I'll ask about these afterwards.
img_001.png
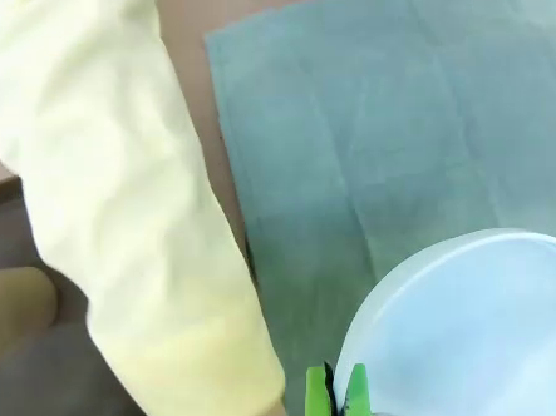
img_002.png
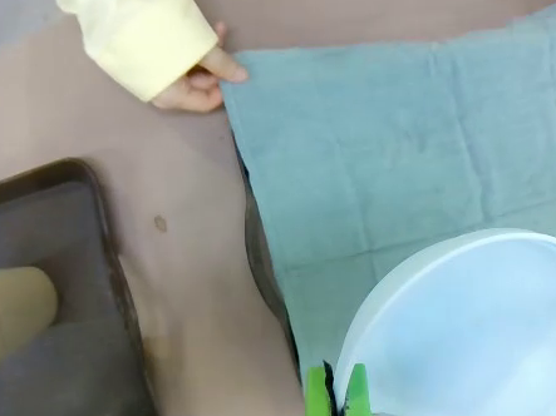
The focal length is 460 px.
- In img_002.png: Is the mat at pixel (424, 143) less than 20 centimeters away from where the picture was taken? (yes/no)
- No
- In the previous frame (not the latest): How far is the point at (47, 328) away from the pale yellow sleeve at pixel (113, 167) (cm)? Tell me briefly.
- Approximately 27.8 centimeters.
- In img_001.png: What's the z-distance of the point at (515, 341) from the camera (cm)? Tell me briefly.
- Around 17.6 centimeters.
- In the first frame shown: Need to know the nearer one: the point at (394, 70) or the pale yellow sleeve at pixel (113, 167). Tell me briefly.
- Should be the pale yellow sleeve at pixel (113, 167).
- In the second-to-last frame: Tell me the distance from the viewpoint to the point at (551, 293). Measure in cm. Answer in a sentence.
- It's about 16.8 centimeters away.
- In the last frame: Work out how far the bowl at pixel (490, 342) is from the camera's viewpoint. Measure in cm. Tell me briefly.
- Around 17.9 centimeters.
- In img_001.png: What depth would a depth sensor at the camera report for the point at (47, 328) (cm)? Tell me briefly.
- Roughly 40.3 centimeters.
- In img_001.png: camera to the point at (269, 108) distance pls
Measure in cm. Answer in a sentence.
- The depth is 40.2 centimeters.
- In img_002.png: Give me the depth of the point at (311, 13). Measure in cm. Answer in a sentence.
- That's 41.0 centimeters.
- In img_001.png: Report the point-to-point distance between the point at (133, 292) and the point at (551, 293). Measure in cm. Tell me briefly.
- Around 19.5 centimeters, point to point.
